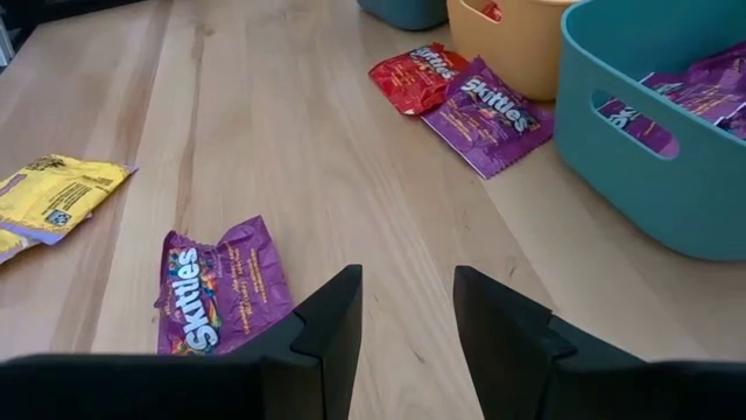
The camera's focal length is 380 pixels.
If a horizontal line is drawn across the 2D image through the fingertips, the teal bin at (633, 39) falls above it.
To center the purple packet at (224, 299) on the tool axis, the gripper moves 3 inches to the left and 2 inches down.
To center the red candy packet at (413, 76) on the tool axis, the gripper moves 1 inch to the right and 2 inches up.
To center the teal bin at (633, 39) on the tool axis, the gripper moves 6 inches to the right and 3 inches up.
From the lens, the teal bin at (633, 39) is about 9 inches away.
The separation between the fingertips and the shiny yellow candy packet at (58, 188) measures 11 inches.
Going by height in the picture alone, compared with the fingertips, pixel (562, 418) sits lower.
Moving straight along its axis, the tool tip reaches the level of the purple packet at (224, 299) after 3 inches.
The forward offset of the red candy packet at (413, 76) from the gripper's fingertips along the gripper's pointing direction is 9 inches.
